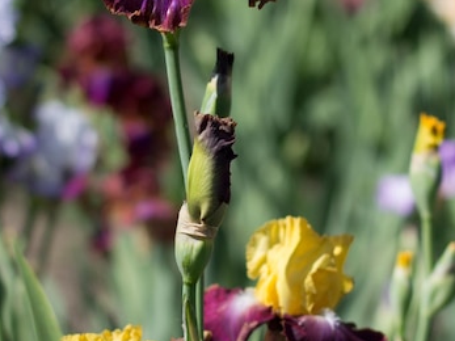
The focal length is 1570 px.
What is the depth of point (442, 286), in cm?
107.7
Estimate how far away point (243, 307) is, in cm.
96.9
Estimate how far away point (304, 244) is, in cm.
96.9
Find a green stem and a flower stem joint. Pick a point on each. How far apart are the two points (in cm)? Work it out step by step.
Green stem: pixel (197, 339), depth ~ 90.2 cm
Flower stem joint: pixel (205, 194), depth ~ 86.8 cm
Difference across the image ~ 8.3 cm
Depth difference = 90.2 - 86.8 = 3.4 cm
Total distance = sqrt(difference across the image**2 + depth difference**2) = sqrt(8.3**2 + 3.4**2) = 9.0 cm
